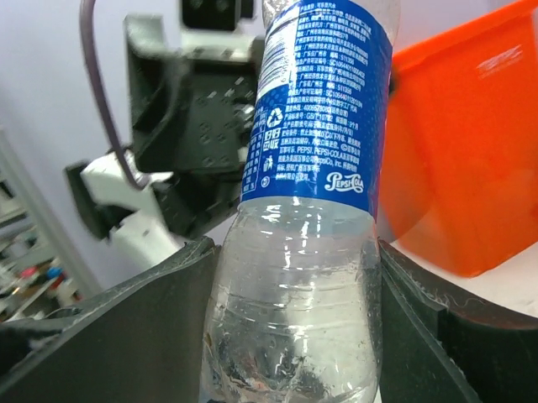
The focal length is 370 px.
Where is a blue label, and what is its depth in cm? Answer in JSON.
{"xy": [314, 159], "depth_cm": 11.2}
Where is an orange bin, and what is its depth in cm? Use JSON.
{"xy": [470, 203], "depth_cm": 55.6}
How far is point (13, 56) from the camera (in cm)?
63.5
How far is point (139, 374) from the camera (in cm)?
7.3
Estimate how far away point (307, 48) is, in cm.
12.4
